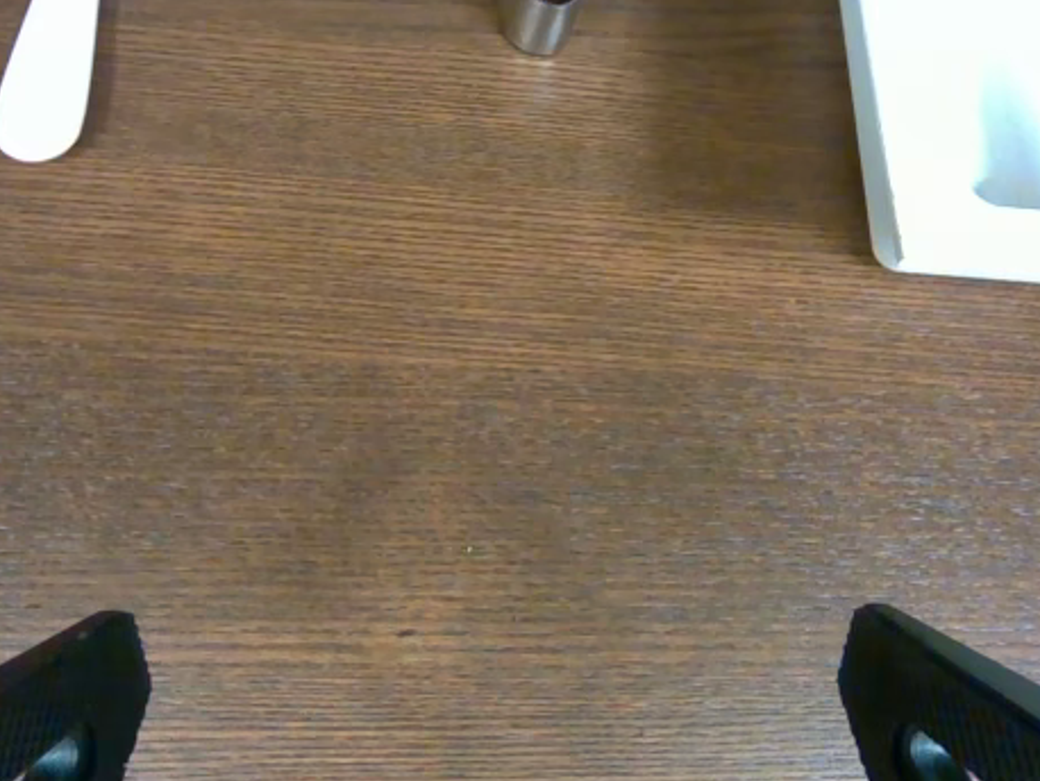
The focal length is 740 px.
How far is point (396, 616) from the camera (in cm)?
16.6
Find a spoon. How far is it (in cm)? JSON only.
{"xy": [39, 105], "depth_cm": 19.2}
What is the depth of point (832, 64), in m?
0.221
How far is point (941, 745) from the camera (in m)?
0.075
